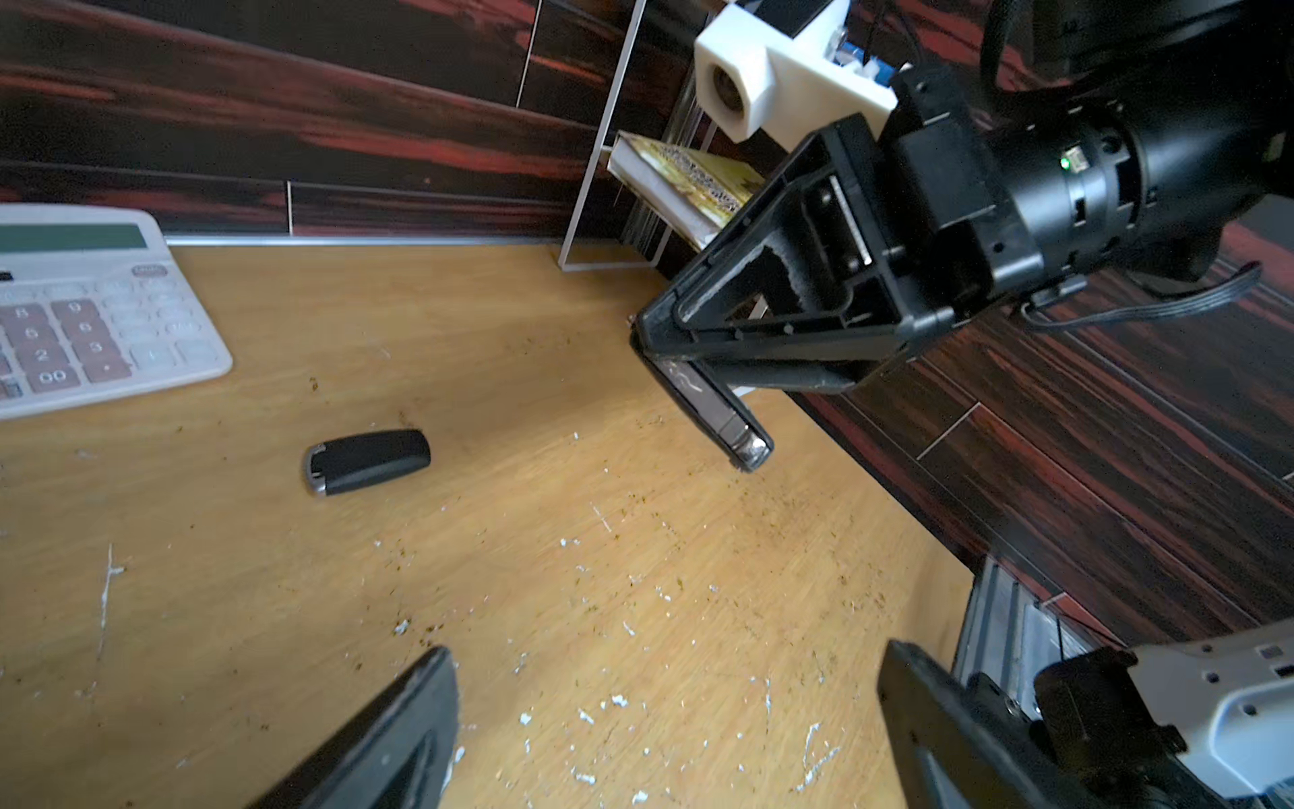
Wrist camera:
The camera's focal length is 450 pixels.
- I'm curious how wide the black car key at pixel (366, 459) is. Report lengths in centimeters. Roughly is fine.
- Roughly 4cm.
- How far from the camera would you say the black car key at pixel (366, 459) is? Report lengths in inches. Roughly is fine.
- Roughly 13in.
